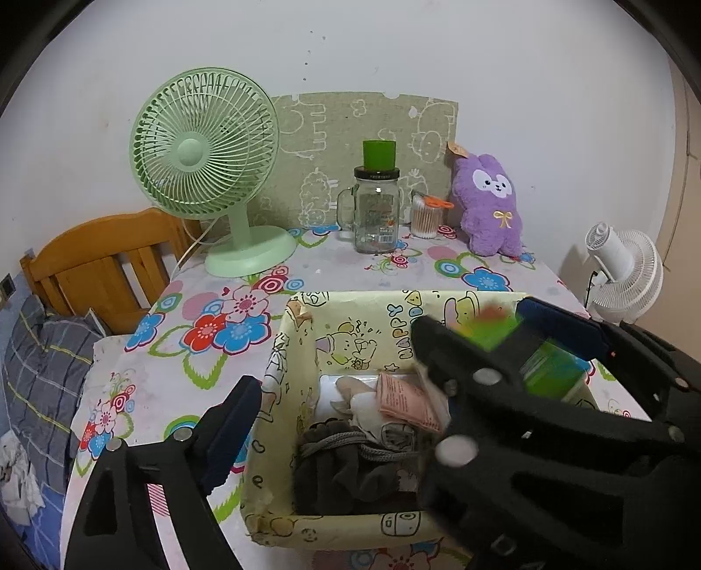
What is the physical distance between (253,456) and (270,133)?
33.1cm

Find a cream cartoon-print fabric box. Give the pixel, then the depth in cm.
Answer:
[350,302], 18.9 cm

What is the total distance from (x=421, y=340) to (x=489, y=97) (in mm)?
588

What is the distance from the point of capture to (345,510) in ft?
0.355

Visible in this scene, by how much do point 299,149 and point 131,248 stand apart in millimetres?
470

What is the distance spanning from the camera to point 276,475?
0.106 meters

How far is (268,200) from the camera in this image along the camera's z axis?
1.664 ft

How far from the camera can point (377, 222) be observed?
41.0cm

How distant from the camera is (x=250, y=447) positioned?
0.335ft

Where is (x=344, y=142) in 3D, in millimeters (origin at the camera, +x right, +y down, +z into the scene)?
(-17, -314, 449)

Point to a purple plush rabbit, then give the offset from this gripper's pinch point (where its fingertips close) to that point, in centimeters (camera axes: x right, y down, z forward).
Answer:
(488, 206), offset (24.4, -21.5, 28.8)

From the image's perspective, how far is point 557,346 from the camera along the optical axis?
4.09 inches

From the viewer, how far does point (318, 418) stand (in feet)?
0.671

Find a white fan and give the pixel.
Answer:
[622,272]

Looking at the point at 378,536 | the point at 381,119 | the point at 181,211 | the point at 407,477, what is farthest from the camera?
the point at 381,119

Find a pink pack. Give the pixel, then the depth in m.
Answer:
(407, 401), 0.160 m

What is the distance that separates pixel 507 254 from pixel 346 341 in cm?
40.1

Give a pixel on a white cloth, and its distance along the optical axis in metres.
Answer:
(363, 403), 0.169 metres

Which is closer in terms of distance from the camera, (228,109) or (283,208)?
(228,109)

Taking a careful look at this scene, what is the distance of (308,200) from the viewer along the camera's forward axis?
0.517 metres

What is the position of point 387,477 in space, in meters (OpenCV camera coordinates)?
(0.017, 0.087, 0.117)

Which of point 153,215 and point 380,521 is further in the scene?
point 153,215

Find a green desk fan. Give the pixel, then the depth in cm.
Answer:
(206, 144), 23.9 cm
